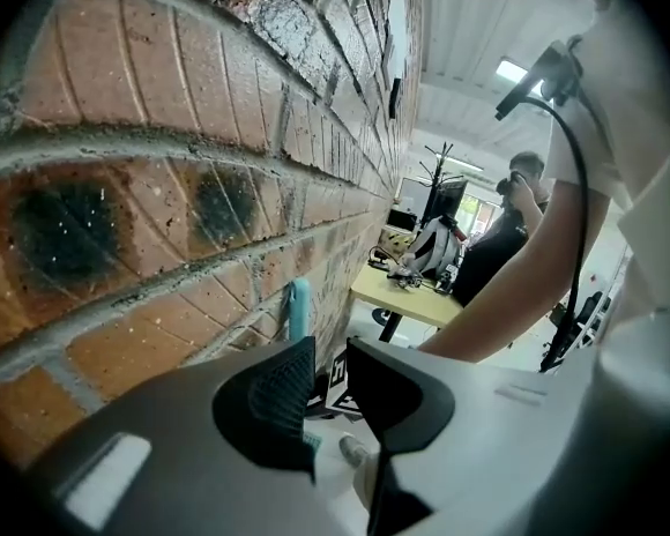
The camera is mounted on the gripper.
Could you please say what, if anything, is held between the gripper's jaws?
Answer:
The gripper does not appear to be holding anything.
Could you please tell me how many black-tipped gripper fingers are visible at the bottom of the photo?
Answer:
Two
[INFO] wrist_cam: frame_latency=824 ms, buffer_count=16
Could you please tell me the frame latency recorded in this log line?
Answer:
824 ms
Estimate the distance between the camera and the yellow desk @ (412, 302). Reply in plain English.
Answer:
I'd estimate 77.5 cm.
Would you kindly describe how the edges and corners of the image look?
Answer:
Dark and vignetted, with wide-angle distortion
